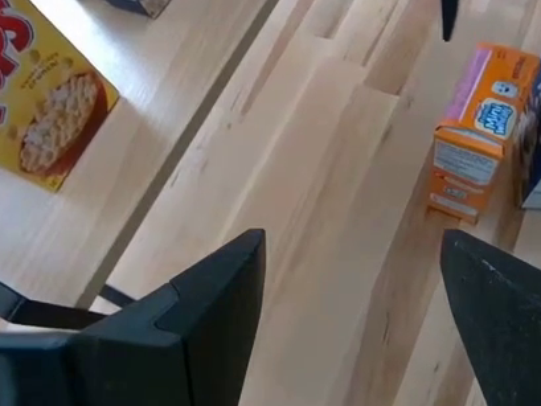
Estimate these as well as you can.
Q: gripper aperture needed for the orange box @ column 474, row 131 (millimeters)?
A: 39 millimeters
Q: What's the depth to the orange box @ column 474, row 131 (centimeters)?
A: 23.8 centimeters
